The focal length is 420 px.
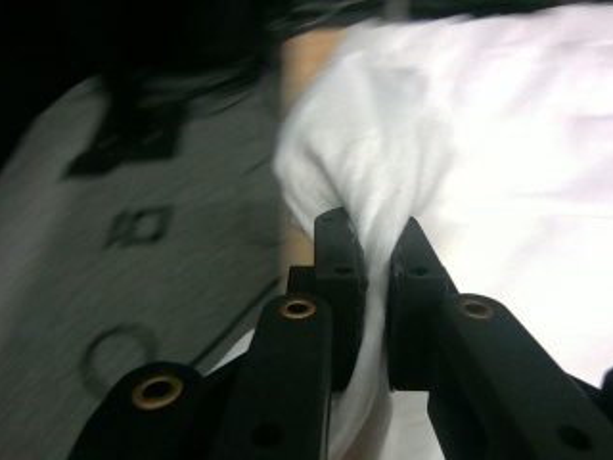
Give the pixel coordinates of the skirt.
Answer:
(378, 238)

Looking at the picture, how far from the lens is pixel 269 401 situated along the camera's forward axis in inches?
2.12

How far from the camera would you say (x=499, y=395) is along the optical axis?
2.06 inches

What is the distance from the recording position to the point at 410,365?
8.3 centimetres

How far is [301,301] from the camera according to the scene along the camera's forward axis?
2.99 inches

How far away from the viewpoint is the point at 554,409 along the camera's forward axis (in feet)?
0.163

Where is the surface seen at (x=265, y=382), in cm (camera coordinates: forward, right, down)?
(5.7, -0.6, 2.1)

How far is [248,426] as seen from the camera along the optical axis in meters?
0.050

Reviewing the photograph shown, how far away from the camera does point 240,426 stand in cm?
5.0

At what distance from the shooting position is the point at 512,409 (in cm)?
5.0
